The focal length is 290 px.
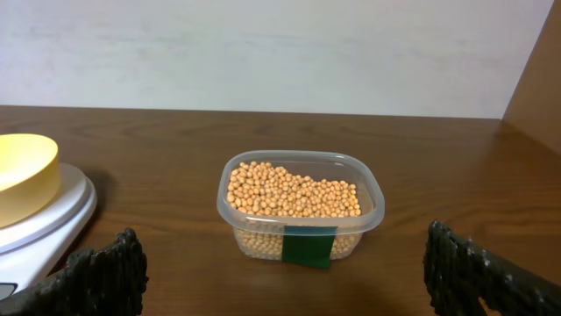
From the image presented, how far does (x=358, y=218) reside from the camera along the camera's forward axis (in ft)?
0.81

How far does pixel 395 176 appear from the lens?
43.2cm

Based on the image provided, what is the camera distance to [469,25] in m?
0.56

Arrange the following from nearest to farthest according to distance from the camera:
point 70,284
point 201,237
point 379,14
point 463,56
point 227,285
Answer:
point 70,284 < point 227,285 < point 201,237 < point 379,14 < point 463,56

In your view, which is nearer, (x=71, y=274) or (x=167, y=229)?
(x=71, y=274)

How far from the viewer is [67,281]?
0.228 ft

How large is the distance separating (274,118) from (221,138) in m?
0.14

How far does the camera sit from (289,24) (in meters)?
0.54

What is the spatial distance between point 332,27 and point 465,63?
0.30 meters

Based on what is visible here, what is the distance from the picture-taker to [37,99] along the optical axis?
22.66 inches

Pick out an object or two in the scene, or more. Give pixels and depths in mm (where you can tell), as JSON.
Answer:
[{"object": "soybeans", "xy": [294, 193], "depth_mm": 298}, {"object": "clear plastic tub", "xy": [299, 157]}]

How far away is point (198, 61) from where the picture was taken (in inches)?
22.02

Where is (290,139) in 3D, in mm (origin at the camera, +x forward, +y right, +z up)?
(520, 23, 32)

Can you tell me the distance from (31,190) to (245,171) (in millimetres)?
200

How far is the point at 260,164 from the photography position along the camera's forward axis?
0.32m

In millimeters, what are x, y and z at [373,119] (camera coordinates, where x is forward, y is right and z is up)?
(616, 208, 79)

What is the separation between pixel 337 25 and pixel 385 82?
0.533 ft

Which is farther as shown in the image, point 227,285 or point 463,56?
point 463,56
